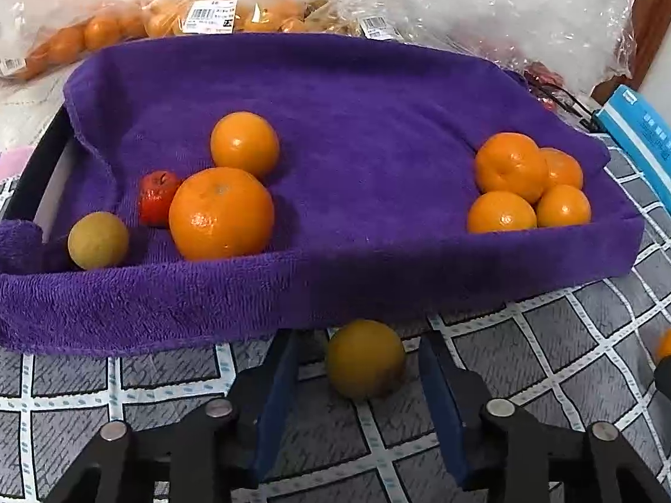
If I drag the small yellow fruit near (366, 352) straight toward the orange near (219, 212), which way does it move in the image, left or right?

left

Which would survive longer if the image were gradually cropped from the left: the small yellow fruit near (366, 352) or the red fruit near (157, 187)?

the small yellow fruit

The orange near (219, 212) never gets reached by a sideways scan starting at the image centre if the scan goes which way, left or right?

right

